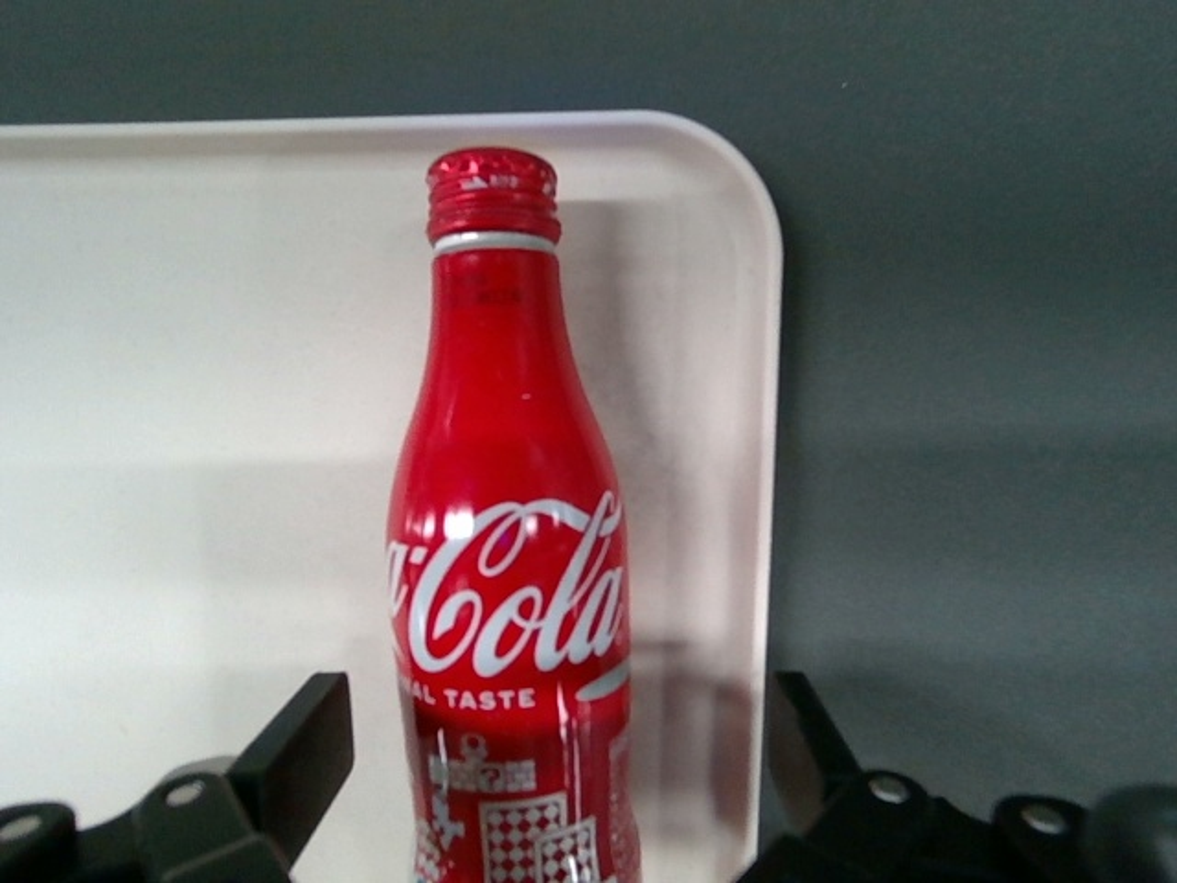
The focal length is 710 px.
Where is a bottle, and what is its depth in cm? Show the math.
Position in the image: (508, 587)
Endpoints: (389, 522), (624, 512)
Span in pixels = sqrt((624 - 389)**2 + (522 - 512)**2) = 235 px
Physical span ~ 4.8 cm
Distance from the camera = focal length * physical span / span in pixels = 710 * 4.8 / 235 = 14.5 cm
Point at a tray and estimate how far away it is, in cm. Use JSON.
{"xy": [214, 308], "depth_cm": 19.1}
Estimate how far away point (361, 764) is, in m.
0.193
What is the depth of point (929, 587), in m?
0.176
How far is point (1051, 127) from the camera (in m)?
0.168
